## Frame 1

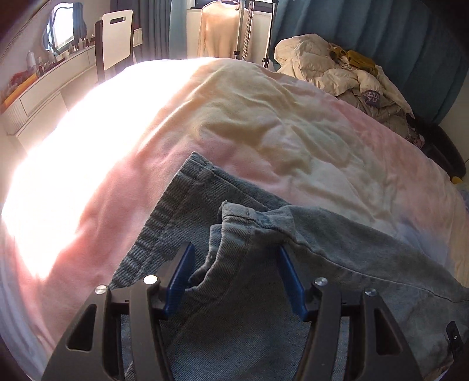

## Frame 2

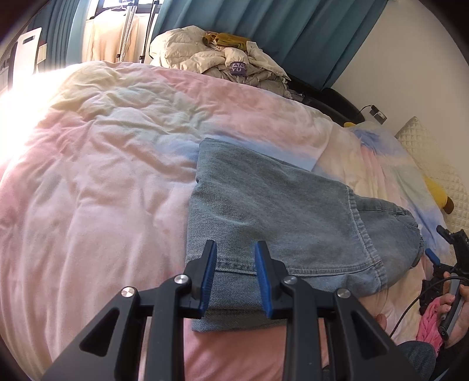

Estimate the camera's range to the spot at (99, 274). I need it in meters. 0.122 meters
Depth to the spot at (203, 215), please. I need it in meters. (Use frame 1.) 0.139 meters
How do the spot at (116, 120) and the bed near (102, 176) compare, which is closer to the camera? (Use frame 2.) The bed near (102, 176)
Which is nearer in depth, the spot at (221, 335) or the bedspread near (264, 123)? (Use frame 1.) The spot at (221, 335)
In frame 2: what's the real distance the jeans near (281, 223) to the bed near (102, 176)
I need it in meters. 0.235 meters
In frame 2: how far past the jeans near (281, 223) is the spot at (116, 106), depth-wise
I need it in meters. 0.039 meters
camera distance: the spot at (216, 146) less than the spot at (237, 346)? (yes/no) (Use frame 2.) No
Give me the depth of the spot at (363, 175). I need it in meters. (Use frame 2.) 0.521 meters
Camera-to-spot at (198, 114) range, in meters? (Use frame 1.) 0.212 meters
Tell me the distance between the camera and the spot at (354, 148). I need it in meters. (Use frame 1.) 0.253 meters
